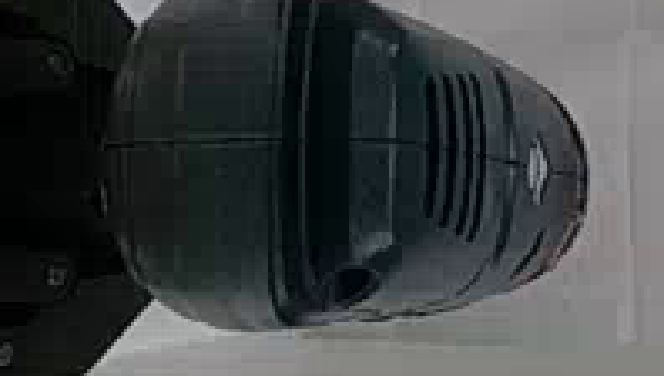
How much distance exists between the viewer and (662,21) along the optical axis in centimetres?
86.4

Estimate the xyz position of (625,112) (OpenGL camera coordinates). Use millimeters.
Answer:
(365, 94, -853)

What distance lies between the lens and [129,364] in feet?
1.26

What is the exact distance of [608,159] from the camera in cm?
84.7

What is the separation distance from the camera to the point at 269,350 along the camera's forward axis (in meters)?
0.47

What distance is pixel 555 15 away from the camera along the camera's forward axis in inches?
34.91

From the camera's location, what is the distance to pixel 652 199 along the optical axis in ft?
2.73

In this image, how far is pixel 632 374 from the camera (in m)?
0.33

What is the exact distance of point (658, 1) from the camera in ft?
2.85

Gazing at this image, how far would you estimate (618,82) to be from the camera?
0.86 meters
